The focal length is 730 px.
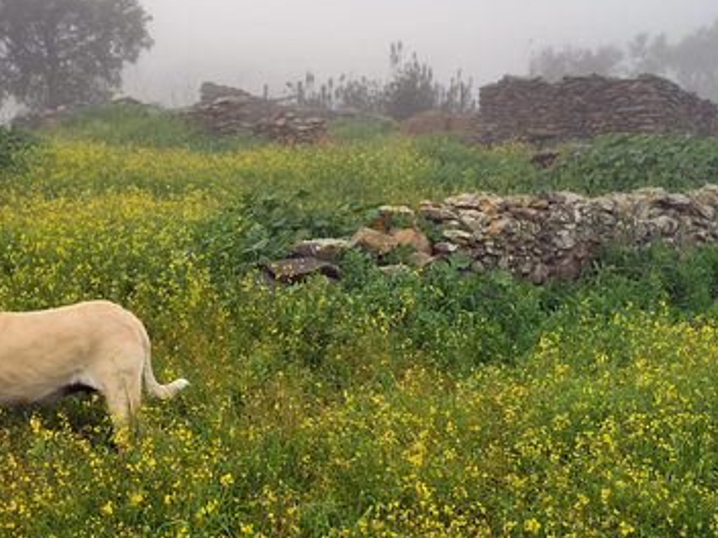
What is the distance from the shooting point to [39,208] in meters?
9.36

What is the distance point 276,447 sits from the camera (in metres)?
4.20

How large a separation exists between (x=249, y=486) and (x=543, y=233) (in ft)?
20.5

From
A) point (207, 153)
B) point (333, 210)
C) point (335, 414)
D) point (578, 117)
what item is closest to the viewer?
point (335, 414)

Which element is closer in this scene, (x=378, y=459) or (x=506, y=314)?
(x=378, y=459)

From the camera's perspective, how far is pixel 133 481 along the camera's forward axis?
3641 millimetres

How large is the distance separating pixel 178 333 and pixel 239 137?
55.1 feet

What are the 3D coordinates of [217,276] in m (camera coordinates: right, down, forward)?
(-1.41, 0.06, 6.95)

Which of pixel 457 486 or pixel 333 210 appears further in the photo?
pixel 333 210

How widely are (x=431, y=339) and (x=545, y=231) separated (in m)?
3.39

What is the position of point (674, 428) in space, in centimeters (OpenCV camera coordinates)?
(195, 100, 504)

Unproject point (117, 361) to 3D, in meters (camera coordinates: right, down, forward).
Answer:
(-1.42, 0.54, 4.11)

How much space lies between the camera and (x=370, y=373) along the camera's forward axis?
5771mm

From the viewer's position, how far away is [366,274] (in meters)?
7.27

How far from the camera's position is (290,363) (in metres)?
5.70

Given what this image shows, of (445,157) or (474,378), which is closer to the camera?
(474,378)

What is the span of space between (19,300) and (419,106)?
29.8m

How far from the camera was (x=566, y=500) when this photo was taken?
4062 mm

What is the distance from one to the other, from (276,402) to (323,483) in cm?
94

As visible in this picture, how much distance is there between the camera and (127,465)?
3737mm

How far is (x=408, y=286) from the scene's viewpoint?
7.17 m

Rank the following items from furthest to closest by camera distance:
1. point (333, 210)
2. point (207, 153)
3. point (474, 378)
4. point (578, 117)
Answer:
point (578, 117) > point (207, 153) > point (333, 210) > point (474, 378)

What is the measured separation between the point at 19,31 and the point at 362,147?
26060 millimetres
